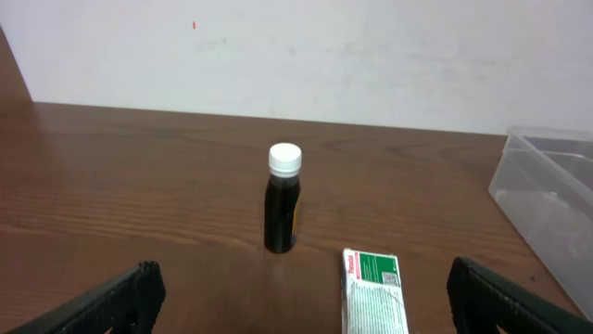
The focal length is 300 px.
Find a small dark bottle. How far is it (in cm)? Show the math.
Location: (283, 191)
Edges: (265, 196), (298, 199)
Span in pixels = √((298 - 265)² + (199 - 196)²) = 33 px
True span ≈ 3.2 cm
Distance from the camera = focal length · true span / span in pixels = 300 · 3.2 / 33 = 29.1 cm
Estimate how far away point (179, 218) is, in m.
0.36
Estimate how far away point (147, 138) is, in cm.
52.5
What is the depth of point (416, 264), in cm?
31.8
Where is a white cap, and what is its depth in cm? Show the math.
Location: (284, 152)
Edges: (285, 143), (285, 177)
Span in pixels = 177 - 143 = 34 px
True span ≈ 3.2 cm
Distance from the camera = focal length · true span / span in pixels = 300 · 3.2 / 34 = 28.2 cm
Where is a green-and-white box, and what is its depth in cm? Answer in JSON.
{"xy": [373, 310], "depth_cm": 23.4}
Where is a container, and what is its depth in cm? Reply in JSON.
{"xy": [542, 181], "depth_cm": 33.8}
